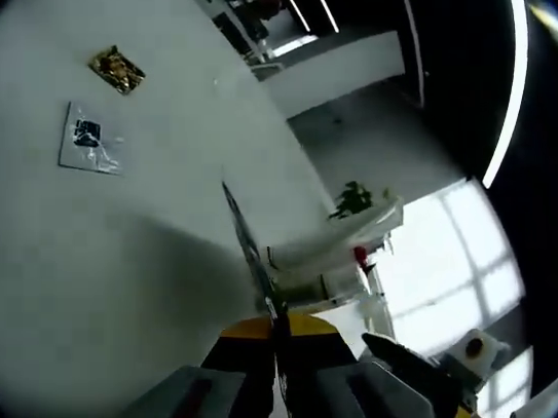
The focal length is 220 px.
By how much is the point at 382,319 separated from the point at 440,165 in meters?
2.088

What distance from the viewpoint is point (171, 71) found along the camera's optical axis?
24.5 cm

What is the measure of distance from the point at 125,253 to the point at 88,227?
3.2 centimetres

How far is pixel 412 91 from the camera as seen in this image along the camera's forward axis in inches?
109.73

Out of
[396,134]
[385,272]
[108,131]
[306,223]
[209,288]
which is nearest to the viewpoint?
[108,131]

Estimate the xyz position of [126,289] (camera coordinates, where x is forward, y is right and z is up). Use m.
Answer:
(0.107, -0.096, -0.051)

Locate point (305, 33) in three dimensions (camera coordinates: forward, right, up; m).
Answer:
(4.352, 0.739, 4.657)

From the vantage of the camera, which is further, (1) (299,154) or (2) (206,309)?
(1) (299,154)

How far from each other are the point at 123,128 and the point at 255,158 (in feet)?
0.988

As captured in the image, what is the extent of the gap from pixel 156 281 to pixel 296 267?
0.490ft

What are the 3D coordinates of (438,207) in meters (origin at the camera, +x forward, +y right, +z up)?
(2.133, 1.938, 0.022)

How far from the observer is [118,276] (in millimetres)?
105

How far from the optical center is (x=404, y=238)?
220.3cm

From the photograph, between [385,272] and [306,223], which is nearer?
[306,223]

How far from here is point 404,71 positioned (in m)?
2.340

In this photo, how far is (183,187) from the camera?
0.201 metres

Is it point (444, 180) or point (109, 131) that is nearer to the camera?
point (109, 131)

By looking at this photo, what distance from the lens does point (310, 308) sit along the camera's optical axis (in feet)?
0.720

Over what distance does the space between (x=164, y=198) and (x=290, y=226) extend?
319mm

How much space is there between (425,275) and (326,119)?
2792 millimetres

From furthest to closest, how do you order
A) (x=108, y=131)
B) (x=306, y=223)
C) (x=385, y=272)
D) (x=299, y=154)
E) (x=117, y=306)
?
1. (x=385, y=272)
2. (x=299, y=154)
3. (x=306, y=223)
4. (x=108, y=131)
5. (x=117, y=306)

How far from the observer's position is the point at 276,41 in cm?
441.2

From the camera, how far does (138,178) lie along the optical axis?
0.491 ft
